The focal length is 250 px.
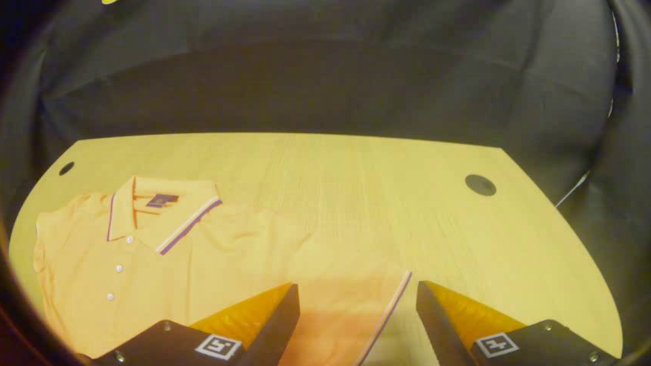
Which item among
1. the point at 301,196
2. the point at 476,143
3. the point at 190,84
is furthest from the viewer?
the point at 476,143

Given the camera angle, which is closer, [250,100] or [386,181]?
[386,181]

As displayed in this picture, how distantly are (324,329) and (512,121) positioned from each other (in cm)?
53.2

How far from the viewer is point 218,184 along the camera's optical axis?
29.8cm

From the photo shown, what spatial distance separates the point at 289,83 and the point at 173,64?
0.250 m

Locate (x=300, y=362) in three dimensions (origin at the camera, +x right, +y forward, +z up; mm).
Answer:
(-24, 130, -147)

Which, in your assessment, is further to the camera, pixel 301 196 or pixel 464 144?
pixel 464 144

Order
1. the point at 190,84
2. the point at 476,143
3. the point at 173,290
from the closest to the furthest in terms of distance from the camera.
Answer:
1. the point at 173,290
2. the point at 190,84
3. the point at 476,143

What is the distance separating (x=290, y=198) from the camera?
10.88 inches

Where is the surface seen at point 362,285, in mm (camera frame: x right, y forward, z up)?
(29, 186, -98)

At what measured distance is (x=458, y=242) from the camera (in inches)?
8.64

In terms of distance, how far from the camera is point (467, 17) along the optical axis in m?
0.279

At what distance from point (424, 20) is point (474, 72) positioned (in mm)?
147

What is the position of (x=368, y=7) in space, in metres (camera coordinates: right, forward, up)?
(0.057, 0.292, 0.324)

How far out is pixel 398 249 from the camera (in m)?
0.218

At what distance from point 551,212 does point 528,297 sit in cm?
18.5

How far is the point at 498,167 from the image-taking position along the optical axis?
13.47 inches

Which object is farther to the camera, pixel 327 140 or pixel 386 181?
pixel 327 140

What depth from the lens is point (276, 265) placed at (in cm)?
20.3

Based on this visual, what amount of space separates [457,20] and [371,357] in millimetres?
532

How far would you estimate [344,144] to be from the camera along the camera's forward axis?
38.8 cm

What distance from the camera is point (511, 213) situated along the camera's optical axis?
9.80 inches

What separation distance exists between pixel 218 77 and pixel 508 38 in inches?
21.74
